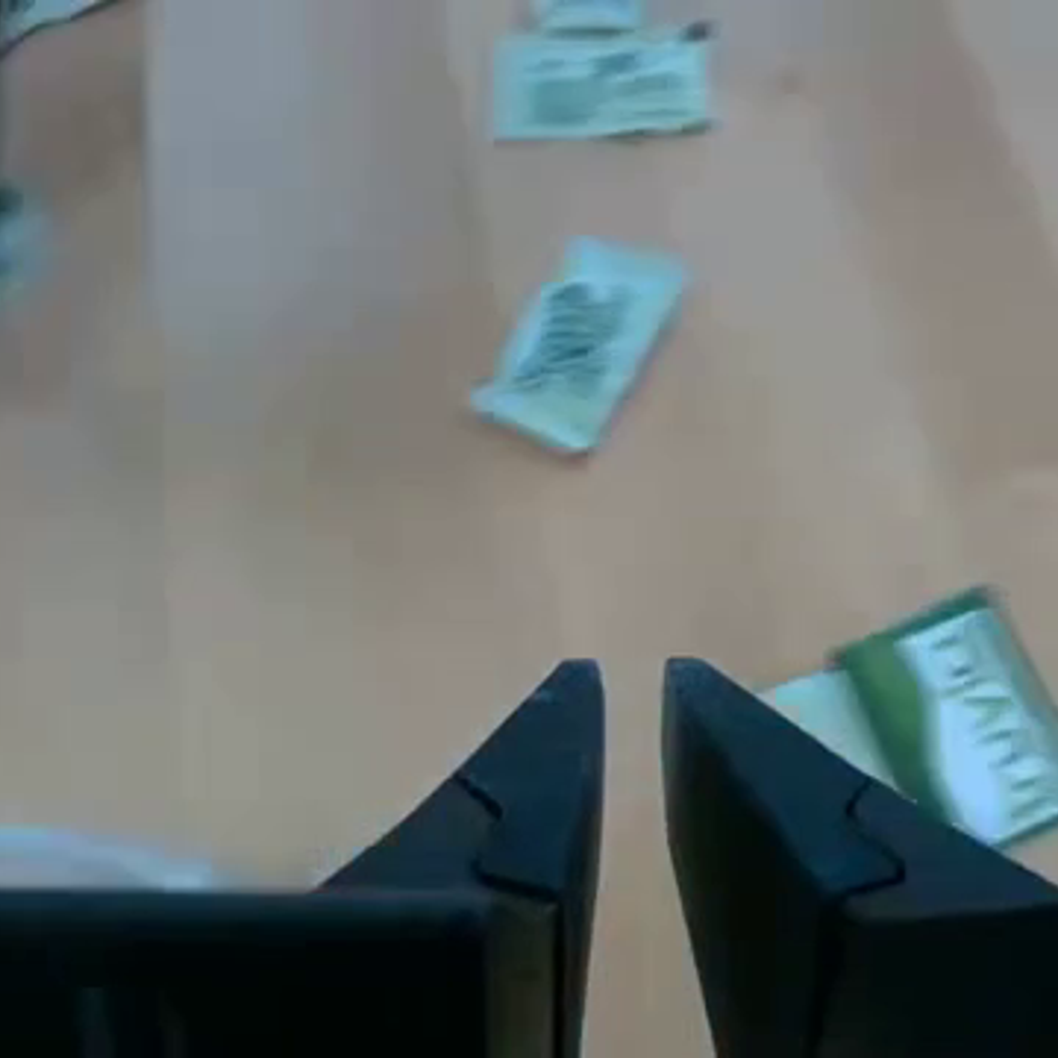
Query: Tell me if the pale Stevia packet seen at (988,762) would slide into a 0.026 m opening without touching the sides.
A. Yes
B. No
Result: B
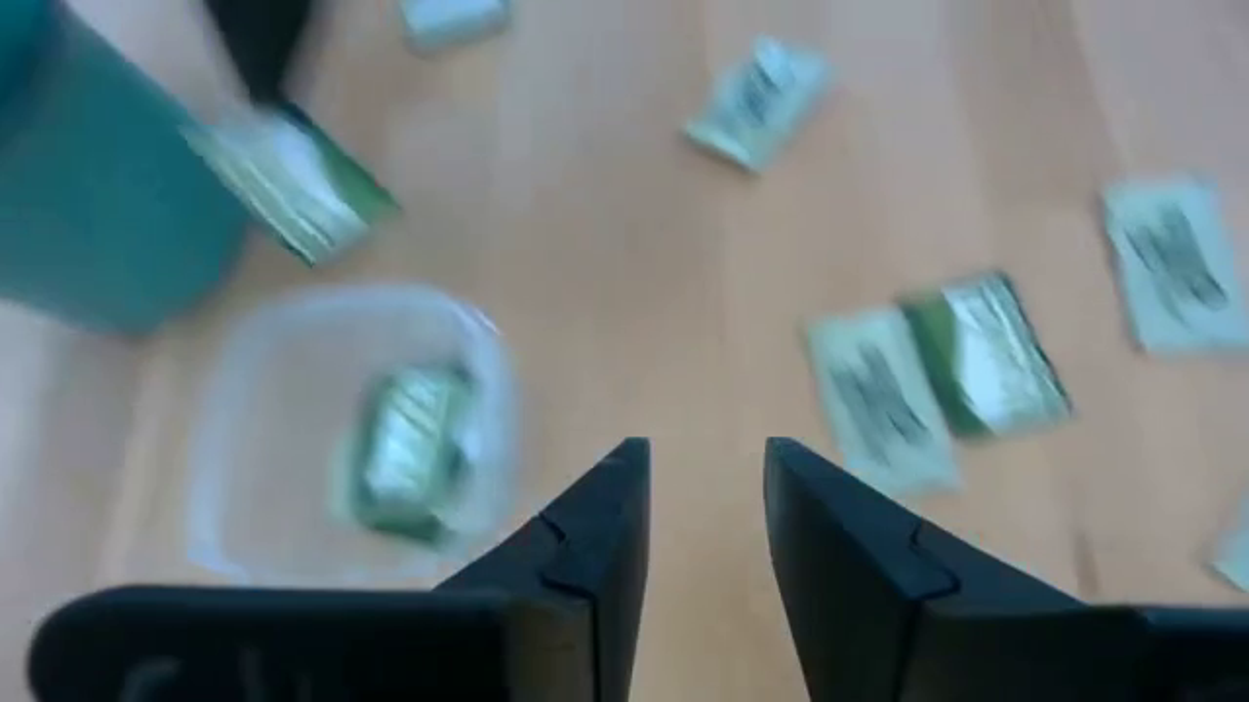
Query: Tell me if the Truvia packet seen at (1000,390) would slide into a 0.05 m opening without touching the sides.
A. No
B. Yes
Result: B
